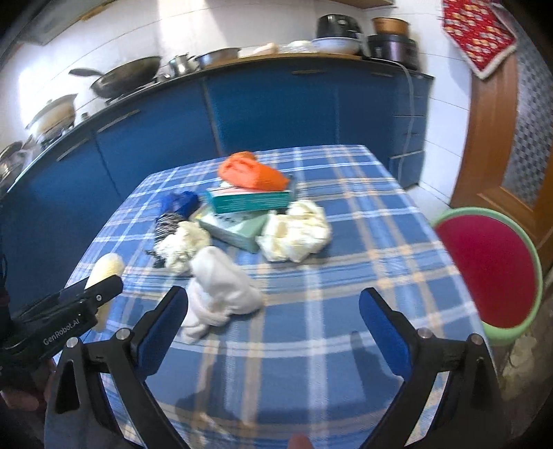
**If something struck the wok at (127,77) on its left as seen in the photo, would the wok move toward the edge or the middle of the frame?**
the middle

**Panning which way, left or right, would bring the wok through the centre of the view before it exits?**
left

